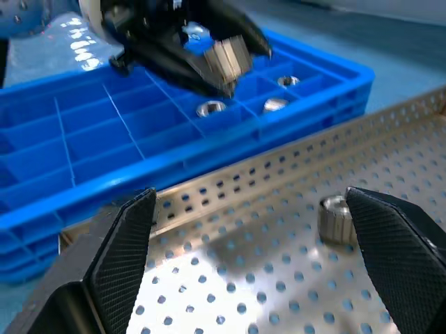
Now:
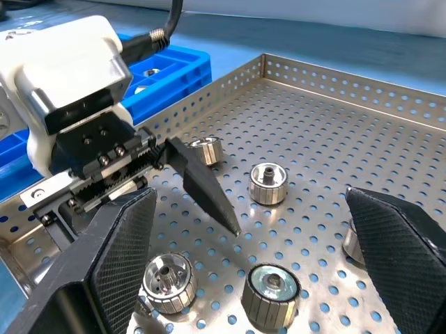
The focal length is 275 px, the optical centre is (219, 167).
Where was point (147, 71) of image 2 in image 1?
[283, 78]
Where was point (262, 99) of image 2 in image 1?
[436, 151]
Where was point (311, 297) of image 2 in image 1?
out of view
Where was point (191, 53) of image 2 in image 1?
[348, 67]
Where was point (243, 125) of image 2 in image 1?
[401, 186]
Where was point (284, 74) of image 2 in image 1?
out of view
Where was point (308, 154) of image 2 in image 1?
out of view
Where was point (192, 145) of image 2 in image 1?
[326, 204]
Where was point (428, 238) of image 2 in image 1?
on the gripper
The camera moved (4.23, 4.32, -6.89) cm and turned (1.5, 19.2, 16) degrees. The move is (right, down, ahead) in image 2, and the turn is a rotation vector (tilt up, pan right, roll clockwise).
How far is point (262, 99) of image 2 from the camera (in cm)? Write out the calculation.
Match in image 1: (436, 151)
Lens distortion: small
With the camera's turn undone = (436, 151) rotated by (-1.5, -19.2, -16) degrees = (306, 122)
Disparity in x = 306 − 262 = 44 px
Pixels from centre = 306 − 219 = 87 px
Depth = (focal length × move right − pixels from centre × move ahead) / disparity = (275 × 4.23 − 87 × (-6.89)) / 44 = (1163.25 − (-599.43)) / 44 = 1762.68 / 44 = 40.1 cm
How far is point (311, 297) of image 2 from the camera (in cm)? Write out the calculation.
Match in image 1: out of view, so can't triangulate
Depth ≈ 19.2 cm
